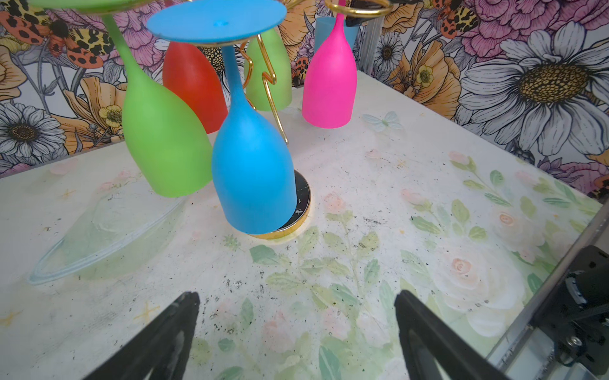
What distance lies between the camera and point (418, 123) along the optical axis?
0.59m

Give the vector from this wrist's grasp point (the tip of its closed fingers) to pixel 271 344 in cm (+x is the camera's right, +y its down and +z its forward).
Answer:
(-3.2, 14.5, 18.3)

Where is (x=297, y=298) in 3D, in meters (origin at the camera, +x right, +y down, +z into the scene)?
(0.001, 0.158, 0.311)

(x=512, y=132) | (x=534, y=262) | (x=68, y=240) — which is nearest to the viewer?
(x=534, y=262)

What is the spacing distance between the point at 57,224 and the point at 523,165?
3.164 ft

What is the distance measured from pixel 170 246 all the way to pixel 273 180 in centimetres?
28.4

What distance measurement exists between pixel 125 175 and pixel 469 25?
0.91 metres

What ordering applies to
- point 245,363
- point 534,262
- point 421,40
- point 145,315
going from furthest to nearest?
point 421,40
point 534,262
point 145,315
point 245,363

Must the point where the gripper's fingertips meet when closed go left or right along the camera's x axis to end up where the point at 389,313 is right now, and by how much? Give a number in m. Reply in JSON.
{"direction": "right", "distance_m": 0.130}

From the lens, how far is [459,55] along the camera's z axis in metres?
0.60

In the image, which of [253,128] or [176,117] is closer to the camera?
[253,128]

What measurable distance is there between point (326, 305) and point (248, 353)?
11.5cm

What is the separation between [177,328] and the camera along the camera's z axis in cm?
7.8

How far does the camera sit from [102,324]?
0.29 metres

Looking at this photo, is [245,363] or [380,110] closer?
[245,363]

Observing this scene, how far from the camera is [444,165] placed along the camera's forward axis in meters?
0.49

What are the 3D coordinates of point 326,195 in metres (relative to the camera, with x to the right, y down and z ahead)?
(0.060, 0.023, 0.432)

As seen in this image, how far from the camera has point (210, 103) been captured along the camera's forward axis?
30.4 cm

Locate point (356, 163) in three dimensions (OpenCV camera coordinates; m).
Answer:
(0.138, -0.042, 0.492)

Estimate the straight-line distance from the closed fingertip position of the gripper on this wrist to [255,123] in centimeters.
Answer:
12.2

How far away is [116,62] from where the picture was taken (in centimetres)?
48.2

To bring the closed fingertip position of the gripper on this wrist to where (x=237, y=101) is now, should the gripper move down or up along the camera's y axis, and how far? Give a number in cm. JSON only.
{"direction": "up", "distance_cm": 10.6}

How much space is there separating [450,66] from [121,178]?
899 mm

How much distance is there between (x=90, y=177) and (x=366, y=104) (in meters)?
0.72

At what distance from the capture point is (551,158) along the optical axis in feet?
1.69

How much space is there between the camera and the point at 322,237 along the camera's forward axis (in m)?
0.37

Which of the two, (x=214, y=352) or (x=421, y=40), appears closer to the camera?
(x=214, y=352)
